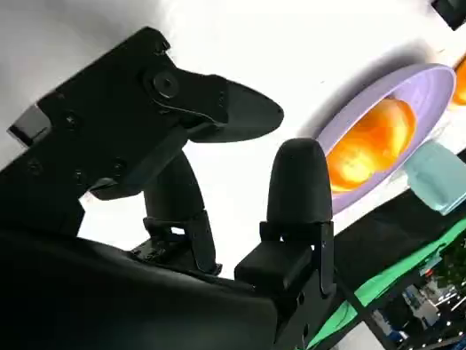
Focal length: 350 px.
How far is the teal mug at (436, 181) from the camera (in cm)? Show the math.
Actual size ~ 8.4 cm
Endpoints: (421, 199), (458, 157)
Size in pixels = sqrt((458 - 421)**2 + (199 - 157)**2) = 56 px
Depth = focal length * actual size / size in pixels = 350 * 8.4 / 56 = 52.5 cm
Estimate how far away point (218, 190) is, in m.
0.262
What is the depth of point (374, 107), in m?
0.275
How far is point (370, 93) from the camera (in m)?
0.254
